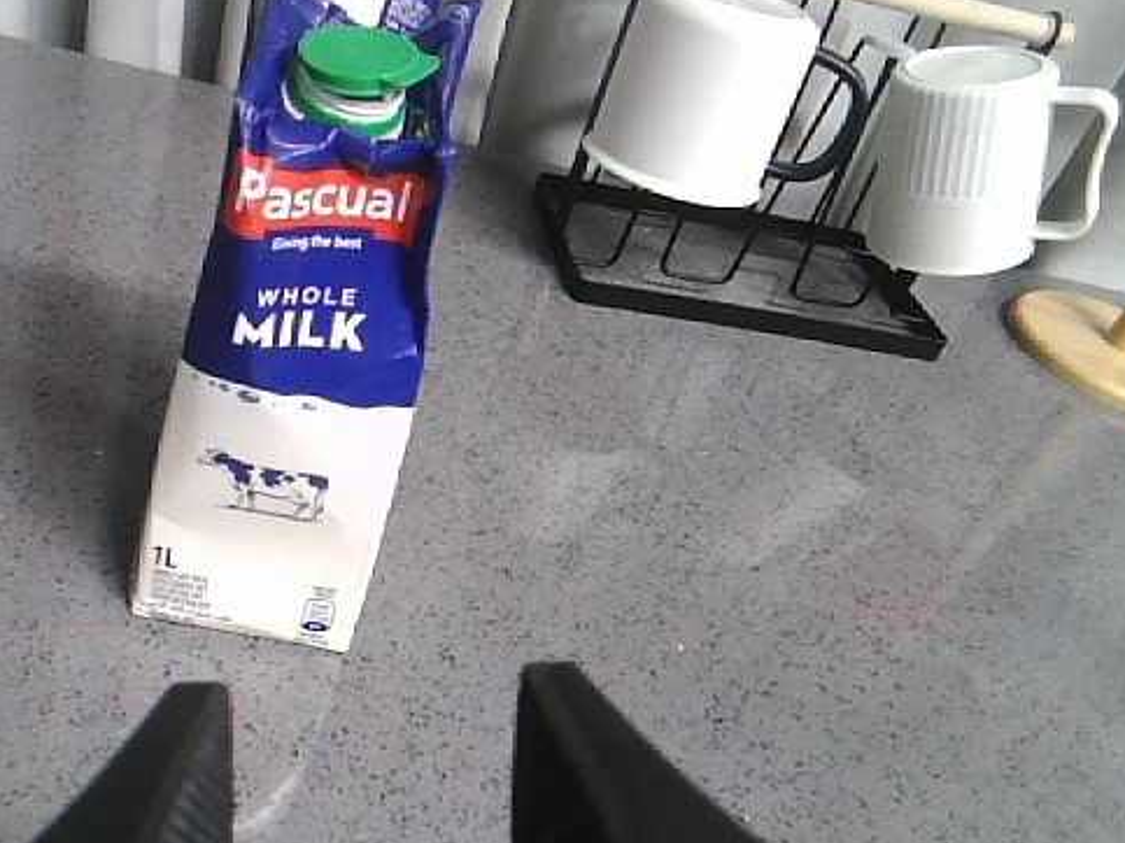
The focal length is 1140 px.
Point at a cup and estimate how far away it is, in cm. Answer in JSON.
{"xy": [967, 112], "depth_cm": 56.6}
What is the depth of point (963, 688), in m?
0.448
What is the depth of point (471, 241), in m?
0.656
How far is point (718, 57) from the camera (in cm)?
53.6
